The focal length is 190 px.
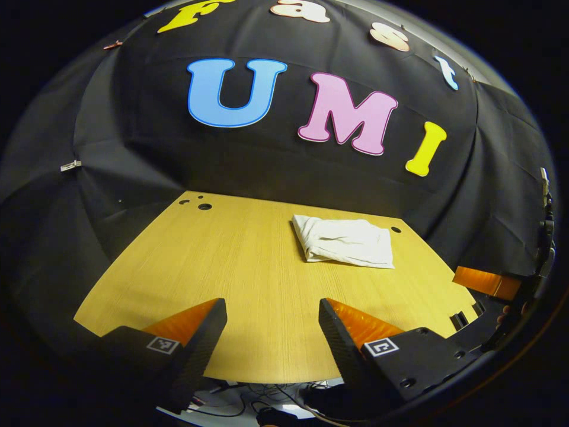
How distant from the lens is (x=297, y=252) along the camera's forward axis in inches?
20.14

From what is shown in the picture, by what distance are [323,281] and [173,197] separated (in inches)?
28.36

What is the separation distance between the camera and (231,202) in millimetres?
741

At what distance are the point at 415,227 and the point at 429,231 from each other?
138mm

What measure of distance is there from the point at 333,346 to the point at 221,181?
0.721 metres

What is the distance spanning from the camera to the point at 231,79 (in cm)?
43.9

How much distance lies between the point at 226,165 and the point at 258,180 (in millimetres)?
137

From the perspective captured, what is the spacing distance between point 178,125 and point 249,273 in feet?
1.944

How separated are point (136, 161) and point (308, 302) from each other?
2.687ft

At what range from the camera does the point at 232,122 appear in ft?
1.757

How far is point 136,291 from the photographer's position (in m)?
0.265

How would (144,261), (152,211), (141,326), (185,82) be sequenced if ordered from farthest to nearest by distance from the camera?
(152,211), (185,82), (144,261), (141,326)

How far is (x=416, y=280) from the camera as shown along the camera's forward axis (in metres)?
0.453

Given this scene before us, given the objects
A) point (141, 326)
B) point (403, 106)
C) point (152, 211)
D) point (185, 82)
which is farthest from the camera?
point (152, 211)

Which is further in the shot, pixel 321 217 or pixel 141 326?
pixel 321 217

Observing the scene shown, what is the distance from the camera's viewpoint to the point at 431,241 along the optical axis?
0.886 metres

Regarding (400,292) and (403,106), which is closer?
(400,292)

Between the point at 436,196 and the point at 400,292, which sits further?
the point at 436,196

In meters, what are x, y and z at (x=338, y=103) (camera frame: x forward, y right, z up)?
(0.510, 0.183, 0.410)

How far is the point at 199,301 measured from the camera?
29.8 cm

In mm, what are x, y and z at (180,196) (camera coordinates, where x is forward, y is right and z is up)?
(720, -442, 87)

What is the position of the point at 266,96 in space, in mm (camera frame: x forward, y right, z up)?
(488, -51, 417)

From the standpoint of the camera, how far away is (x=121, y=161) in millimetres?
519
